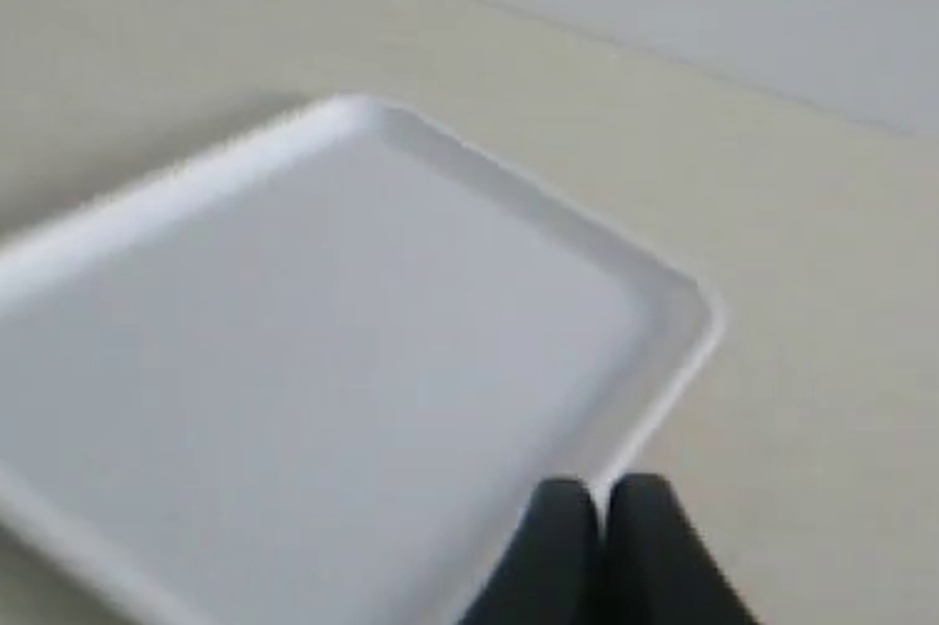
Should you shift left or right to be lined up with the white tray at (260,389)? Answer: left
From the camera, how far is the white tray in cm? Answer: 38.2 centimeters
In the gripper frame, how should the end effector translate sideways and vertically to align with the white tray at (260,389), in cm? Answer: 10.6 centimeters left, 10.6 centimeters down
